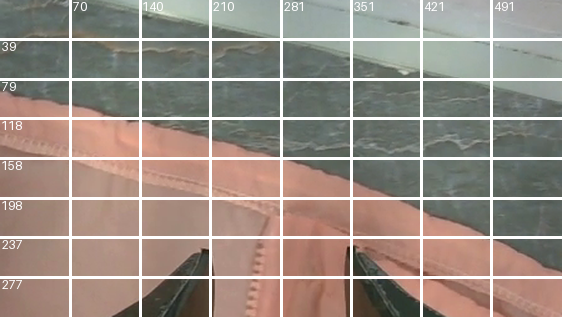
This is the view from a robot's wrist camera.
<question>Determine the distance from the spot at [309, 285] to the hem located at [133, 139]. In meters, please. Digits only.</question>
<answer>0.088</answer>
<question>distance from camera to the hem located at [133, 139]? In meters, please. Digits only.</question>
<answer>0.211</answer>
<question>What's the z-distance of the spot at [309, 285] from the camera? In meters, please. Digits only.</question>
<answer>0.199</answer>
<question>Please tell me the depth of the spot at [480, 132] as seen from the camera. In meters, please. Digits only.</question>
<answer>0.219</answer>
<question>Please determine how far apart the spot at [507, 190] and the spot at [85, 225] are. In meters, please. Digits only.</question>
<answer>0.165</answer>
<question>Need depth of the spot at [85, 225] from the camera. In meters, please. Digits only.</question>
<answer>0.203</answer>
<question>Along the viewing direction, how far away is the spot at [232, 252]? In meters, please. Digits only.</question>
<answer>0.202</answer>
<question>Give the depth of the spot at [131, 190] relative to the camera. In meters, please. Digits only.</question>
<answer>0.206</answer>
